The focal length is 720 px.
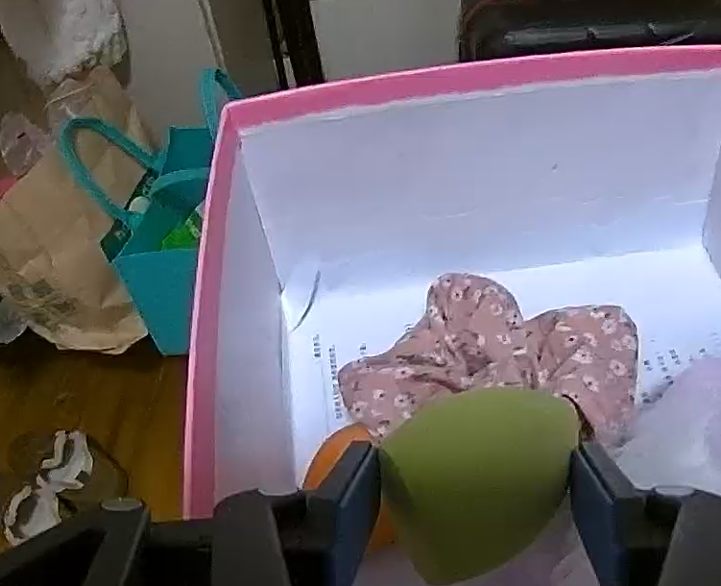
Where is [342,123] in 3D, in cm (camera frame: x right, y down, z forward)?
(-0.7, -6.2, 25.7)

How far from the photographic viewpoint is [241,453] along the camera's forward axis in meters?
0.19

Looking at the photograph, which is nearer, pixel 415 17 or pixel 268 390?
pixel 268 390

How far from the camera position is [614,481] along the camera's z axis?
0.407 feet

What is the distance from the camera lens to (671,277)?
302mm

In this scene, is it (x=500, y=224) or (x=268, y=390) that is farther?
(x=500, y=224)

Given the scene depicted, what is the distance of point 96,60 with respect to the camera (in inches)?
39.35

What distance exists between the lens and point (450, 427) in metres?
0.15

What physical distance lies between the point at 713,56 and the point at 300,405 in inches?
8.41

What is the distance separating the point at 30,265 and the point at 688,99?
2.817 feet

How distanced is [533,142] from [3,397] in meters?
1.20

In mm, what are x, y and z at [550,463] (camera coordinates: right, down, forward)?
(41, 37, 149)

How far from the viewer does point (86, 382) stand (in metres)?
1.18

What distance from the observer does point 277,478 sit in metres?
0.23

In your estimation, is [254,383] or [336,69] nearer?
[254,383]

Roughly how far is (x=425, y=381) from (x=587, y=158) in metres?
0.11

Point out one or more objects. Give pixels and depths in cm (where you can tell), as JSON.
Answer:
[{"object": "pink floral scrunchie", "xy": [488, 353], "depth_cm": 24.7}, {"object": "green sponge", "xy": [478, 487], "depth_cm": 14.5}, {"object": "orange sponge", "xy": [329, 458]}, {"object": "open pink box", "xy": [459, 84], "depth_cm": 24.9}]

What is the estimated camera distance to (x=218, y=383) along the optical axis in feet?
0.60
